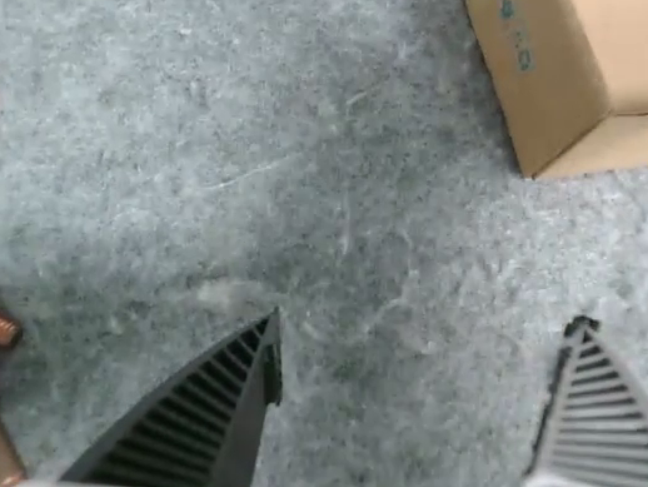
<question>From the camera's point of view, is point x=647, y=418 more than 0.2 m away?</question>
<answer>no</answer>
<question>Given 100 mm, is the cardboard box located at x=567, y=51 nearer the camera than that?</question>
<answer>no</answer>
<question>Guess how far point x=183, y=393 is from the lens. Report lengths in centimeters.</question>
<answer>10.1 cm, roughly.</answer>
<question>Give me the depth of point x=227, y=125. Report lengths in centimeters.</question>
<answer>Around 21.1 cm.</answer>
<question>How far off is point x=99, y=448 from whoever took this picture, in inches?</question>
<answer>Depth: 3.3 in.</answer>
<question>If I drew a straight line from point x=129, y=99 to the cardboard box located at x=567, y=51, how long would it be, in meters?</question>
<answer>roughly 0.153 m</answer>
